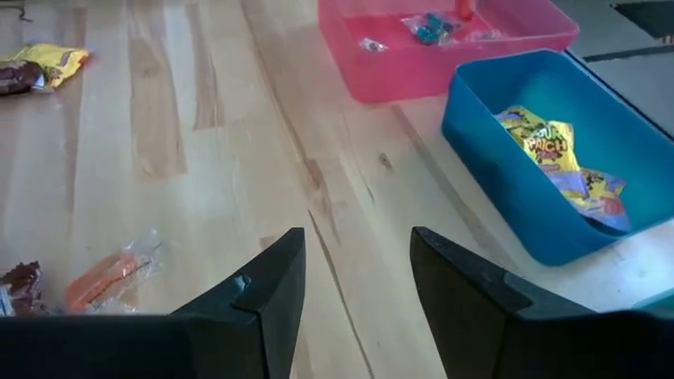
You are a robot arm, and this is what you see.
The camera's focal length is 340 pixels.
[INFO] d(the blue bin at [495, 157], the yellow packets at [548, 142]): 4.9 centimeters
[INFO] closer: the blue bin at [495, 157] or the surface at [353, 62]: the blue bin at [495, 157]
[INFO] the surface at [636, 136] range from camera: 28.4 centimeters
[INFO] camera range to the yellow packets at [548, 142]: 28.4 centimeters
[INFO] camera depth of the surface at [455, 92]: 30.3 centimeters
